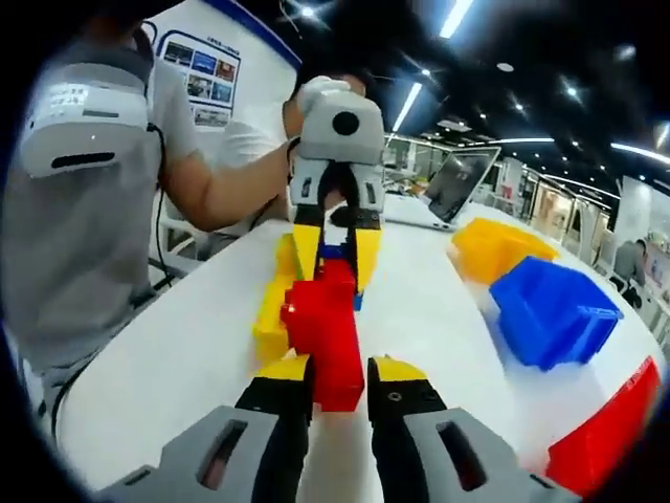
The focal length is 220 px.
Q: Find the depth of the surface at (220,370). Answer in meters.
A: approx. 0.127 m
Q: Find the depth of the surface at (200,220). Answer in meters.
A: approx. 0.347 m
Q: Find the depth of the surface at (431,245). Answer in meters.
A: approx. 0.405 m
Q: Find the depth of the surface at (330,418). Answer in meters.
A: approx. 0.109 m
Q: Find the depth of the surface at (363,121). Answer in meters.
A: approx. 0.164 m
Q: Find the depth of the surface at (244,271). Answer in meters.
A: approx. 0.254 m
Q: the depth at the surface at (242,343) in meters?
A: approx. 0.156 m
